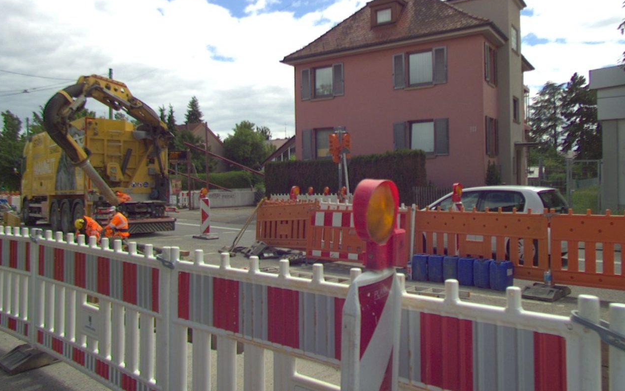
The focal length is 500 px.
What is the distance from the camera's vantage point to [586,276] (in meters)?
6.36

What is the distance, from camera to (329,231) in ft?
29.9

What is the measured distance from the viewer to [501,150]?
21.4 metres

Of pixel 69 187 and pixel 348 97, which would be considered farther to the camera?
pixel 348 97

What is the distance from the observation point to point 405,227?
8149 mm

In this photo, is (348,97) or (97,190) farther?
(348,97)

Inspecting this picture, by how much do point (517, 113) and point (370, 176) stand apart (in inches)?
355

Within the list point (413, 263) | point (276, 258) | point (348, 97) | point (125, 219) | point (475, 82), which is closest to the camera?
point (413, 263)

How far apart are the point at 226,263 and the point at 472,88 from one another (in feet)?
43.6

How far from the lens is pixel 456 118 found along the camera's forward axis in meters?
19.9

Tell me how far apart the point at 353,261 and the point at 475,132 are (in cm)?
1270

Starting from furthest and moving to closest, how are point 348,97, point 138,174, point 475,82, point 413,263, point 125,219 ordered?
point 348,97
point 475,82
point 138,174
point 125,219
point 413,263

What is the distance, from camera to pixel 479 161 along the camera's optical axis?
19.4m

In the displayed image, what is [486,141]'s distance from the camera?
19519 millimetres

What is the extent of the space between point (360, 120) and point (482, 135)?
5468 mm

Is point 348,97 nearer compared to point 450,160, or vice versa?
point 450,160

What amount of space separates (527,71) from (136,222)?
2119 centimetres

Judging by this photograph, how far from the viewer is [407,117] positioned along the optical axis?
21.0 metres

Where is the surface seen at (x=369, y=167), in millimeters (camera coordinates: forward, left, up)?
(18738, -2166, 1053)

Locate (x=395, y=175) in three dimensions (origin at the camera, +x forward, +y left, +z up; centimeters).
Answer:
(1780, -299, 69)

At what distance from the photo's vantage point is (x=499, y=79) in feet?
69.9

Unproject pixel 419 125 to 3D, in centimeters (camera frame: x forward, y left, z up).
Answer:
(2087, -455, 289)

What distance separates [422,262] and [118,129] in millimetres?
11678
